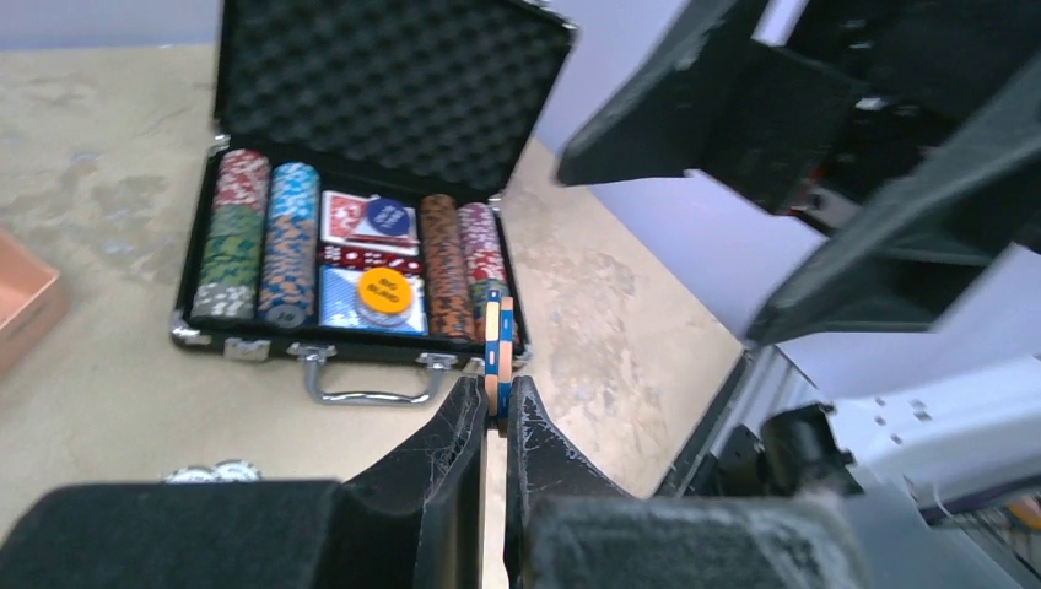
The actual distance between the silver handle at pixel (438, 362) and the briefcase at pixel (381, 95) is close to 26.3 centimetres.
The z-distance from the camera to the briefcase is 50.5 centimetres.
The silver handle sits 45.9 centimetres from the camera.
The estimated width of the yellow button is 4.5 centimetres.
